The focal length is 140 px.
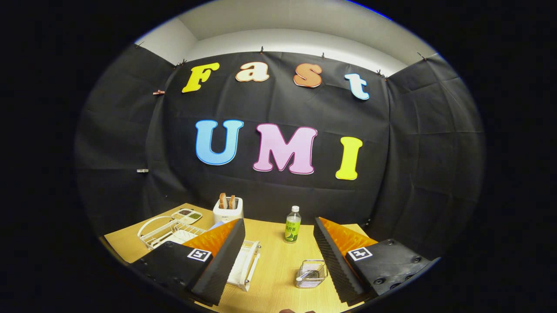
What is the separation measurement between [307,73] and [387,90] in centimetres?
70.8

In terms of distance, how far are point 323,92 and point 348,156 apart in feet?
1.672

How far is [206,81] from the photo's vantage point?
778mm

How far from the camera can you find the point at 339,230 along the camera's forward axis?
4.15 inches

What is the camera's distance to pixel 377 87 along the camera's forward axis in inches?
31.72

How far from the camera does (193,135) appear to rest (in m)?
0.775

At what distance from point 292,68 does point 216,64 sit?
0.621 metres

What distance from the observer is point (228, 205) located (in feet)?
1.908

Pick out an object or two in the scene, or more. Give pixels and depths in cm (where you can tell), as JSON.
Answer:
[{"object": "white toaster", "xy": [228, 213], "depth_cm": 49.8}, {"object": "green-labelled bottle", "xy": [293, 224], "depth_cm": 51.8}, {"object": "small wire basket", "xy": [311, 274]}, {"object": "plate", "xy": [180, 237], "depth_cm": 40.0}, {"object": "white wire dish rack", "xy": [163, 230]}, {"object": "wooden table", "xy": [274, 278]}]

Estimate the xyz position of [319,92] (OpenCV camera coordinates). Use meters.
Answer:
(0.247, -0.526, 0.811)

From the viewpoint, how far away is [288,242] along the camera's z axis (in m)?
0.531

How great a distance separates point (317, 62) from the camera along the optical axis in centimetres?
80.8

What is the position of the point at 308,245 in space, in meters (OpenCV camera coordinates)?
(0.118, 0.425, 0.523)

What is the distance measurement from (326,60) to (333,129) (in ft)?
2.329

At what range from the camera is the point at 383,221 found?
2.504ft
